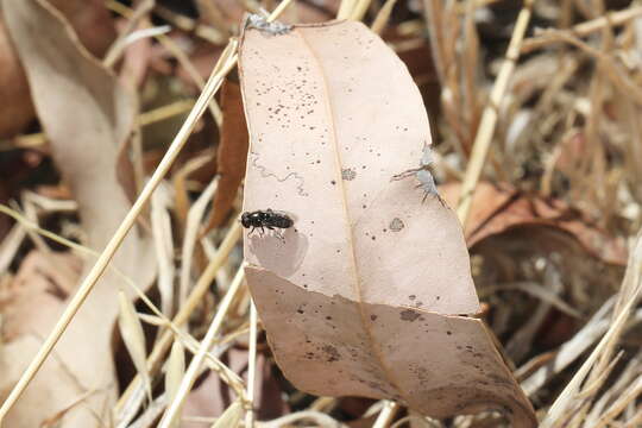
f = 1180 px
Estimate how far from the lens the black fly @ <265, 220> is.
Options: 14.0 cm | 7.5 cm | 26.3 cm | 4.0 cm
14.0 cm
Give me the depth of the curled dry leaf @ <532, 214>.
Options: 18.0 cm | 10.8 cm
18.0 cm
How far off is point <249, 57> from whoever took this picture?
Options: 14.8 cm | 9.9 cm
14.8 cm
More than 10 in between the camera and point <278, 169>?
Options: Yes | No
No
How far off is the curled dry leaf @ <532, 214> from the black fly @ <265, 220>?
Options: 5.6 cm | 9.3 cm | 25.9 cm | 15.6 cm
5.6 cm
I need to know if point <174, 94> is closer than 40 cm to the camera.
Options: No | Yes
Yes
